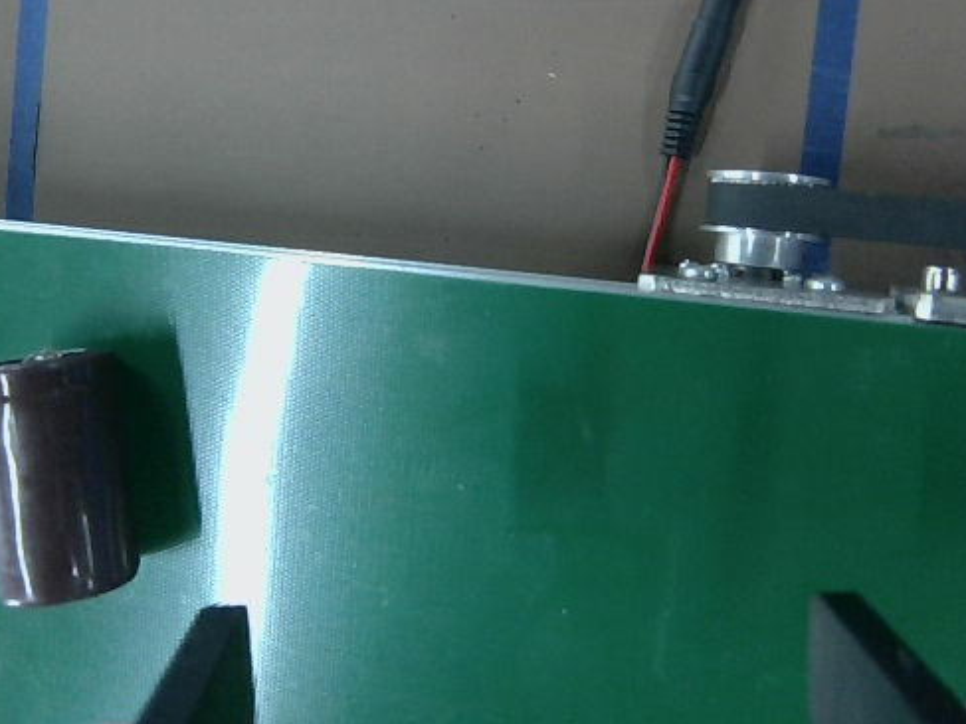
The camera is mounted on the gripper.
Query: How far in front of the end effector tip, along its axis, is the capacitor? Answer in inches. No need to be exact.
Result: around 2 in
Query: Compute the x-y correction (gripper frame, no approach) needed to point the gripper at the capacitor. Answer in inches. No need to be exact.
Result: 4 in left, then 1 in up
